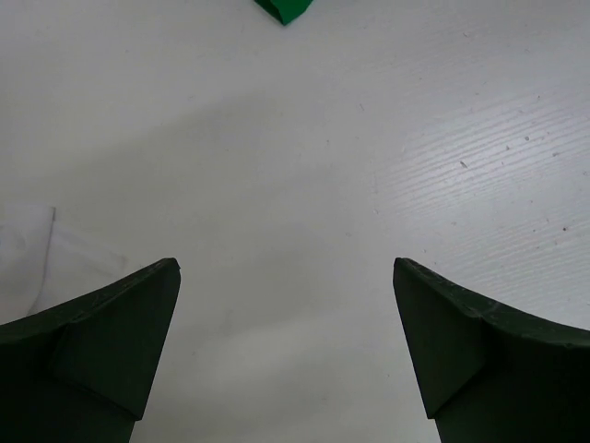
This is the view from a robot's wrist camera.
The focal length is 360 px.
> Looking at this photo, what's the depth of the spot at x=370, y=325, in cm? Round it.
That's 24 centimetres.
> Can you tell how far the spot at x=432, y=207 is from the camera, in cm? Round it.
The spot at x=432, y=207 sits about 24 centimetres away.
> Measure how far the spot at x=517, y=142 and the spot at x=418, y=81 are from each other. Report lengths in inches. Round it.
Looks like 3 inches.
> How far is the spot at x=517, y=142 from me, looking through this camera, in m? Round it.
Depth: 0.24 metres.
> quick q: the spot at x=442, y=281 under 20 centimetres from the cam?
yep
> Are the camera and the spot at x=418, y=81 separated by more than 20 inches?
nope
